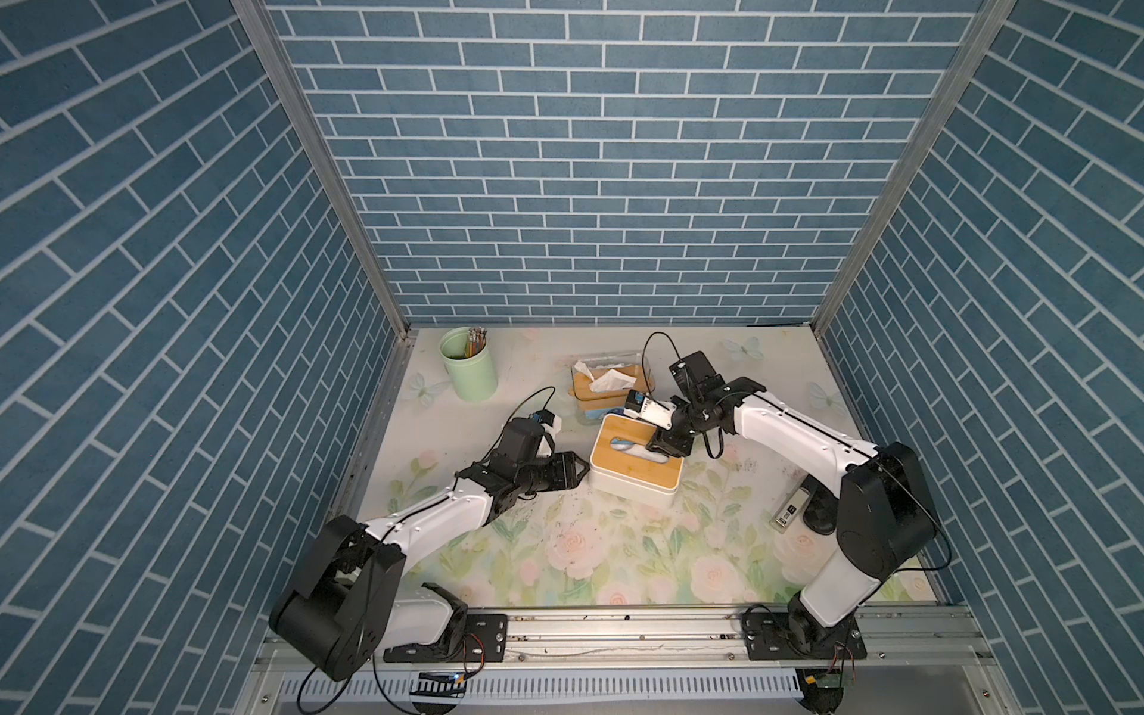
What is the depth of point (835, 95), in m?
0.818
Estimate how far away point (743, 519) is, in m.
0.890
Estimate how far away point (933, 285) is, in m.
0.856
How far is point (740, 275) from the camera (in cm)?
114.2
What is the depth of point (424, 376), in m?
1.123
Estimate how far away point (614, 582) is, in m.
0.813
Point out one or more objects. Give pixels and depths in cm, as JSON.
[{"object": "small grey remote device", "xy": [785, 517], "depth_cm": 86.0}, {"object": "bundle of coloured pencils", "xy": [476, 338], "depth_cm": 96.0}, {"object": "green pencil cup", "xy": [473, 377], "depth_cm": 98.3}, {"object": "aluminium mounting rail", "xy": [932, 637], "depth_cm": 77.2}]
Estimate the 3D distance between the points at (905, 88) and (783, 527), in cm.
85.9
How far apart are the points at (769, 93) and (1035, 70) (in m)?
0.380
